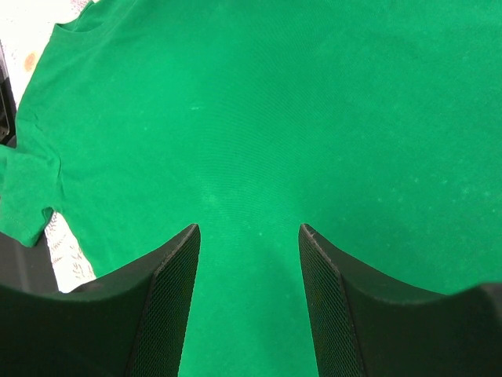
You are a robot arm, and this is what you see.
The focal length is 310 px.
camera range to the t-shirt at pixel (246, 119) (cm) = 28.7
end effector lateral offset to the t-shirt (cm; use signs: + is right) = -0.4
